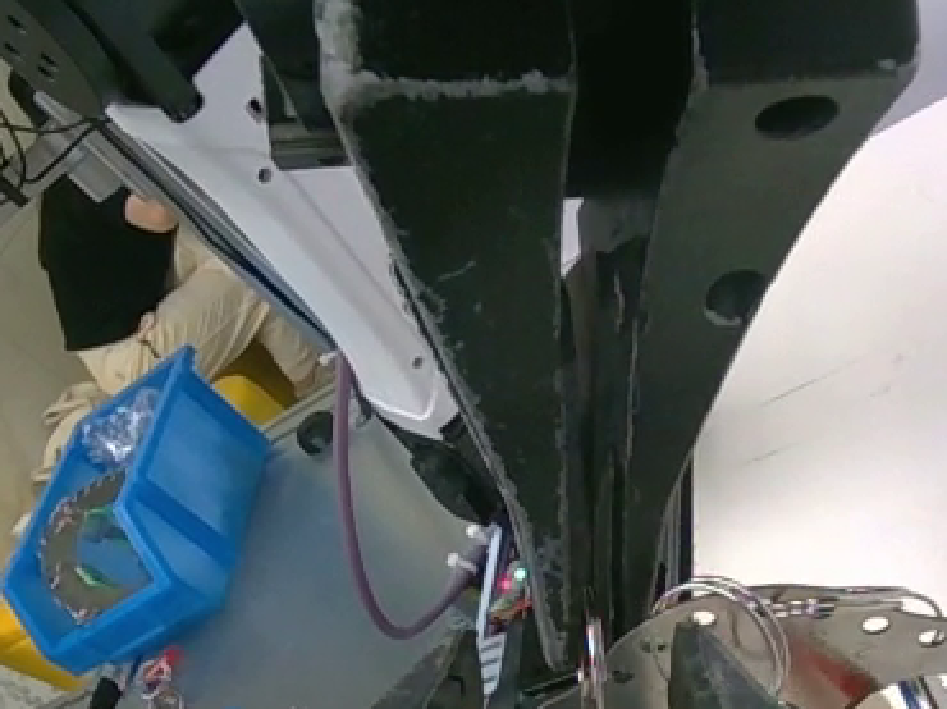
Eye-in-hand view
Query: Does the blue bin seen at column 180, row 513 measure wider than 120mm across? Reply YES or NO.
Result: YES
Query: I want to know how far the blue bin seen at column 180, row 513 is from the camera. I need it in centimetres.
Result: 86.5
